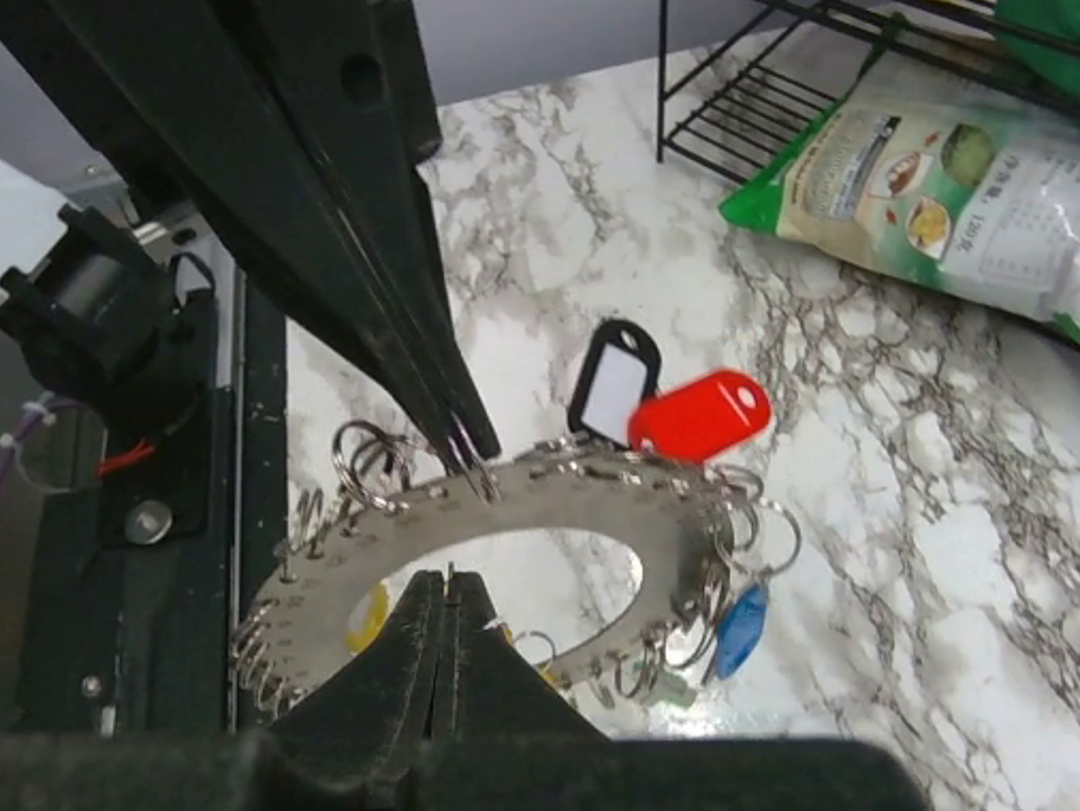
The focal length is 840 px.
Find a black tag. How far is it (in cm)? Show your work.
Position in the image: (622, 363)
Opposite edges: (580, 370), (653, 394)
Size in pixels = √((653 - 580)² + (394 - 370)²) = 77 px
Real size ≈ 2.1 cm
Distance from the camera = focal length · real size / size in pixels = 840 · 2.1 / 77 = 22.9 cm
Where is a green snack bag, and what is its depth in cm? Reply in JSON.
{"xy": [935, 182], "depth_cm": 43.6}
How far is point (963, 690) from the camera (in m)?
0.393
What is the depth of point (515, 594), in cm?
45.6
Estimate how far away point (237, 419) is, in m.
0.550
